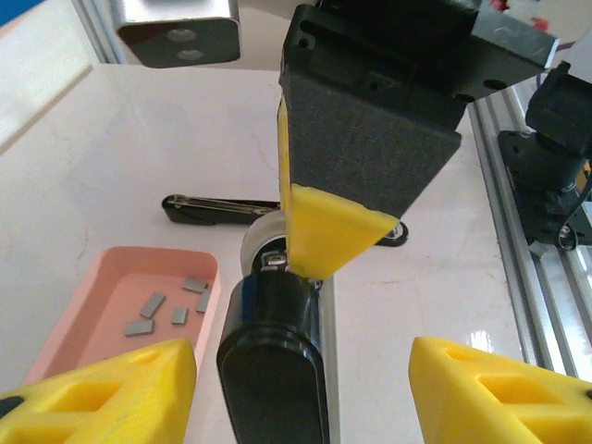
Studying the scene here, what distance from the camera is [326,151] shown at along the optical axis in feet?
0.355

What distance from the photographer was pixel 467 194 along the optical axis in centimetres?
45.7

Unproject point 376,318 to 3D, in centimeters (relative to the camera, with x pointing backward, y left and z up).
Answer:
(-35.4, -7.8, -9.5)

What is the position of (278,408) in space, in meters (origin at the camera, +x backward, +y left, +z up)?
(-0.094, 0.005, -0.049)

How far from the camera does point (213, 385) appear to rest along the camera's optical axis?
32.0 centimetres

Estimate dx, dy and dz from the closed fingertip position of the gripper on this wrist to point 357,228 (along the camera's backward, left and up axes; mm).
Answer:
(-20, -17, 33)

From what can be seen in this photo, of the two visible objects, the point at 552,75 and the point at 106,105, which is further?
the point at 106,105

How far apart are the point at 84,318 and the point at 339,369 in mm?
246

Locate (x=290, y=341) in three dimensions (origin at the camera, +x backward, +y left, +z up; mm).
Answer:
(-86, 1, -29)

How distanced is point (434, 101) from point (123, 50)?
829 mm

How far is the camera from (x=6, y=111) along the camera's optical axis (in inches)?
22.39

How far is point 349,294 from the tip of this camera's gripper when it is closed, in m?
0.287

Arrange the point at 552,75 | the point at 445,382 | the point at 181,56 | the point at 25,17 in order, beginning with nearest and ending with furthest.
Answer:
the point at 445,382 < the point at 181,56 < the point at 552,75 < the point at 25,17

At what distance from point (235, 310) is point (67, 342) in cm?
30.9

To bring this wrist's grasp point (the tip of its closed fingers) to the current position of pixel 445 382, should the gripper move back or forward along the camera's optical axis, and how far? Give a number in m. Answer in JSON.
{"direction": "back", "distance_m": 0.021}

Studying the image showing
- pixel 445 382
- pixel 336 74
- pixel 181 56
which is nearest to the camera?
pixel 445 382

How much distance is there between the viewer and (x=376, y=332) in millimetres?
345

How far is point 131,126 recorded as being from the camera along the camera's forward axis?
0.584 meters

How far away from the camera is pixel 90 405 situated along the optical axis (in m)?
0.072

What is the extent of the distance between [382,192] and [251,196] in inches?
14.56

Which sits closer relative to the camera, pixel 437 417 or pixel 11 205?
pixel 437 417

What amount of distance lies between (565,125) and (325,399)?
407 millimetres

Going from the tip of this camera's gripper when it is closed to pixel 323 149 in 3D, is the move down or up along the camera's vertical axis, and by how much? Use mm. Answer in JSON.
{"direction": "up", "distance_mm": 56}

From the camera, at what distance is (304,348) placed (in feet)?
0.285

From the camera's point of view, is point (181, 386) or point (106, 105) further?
point (106, 105)

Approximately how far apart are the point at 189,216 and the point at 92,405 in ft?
1.220

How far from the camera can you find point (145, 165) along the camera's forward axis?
51.9 centimetres
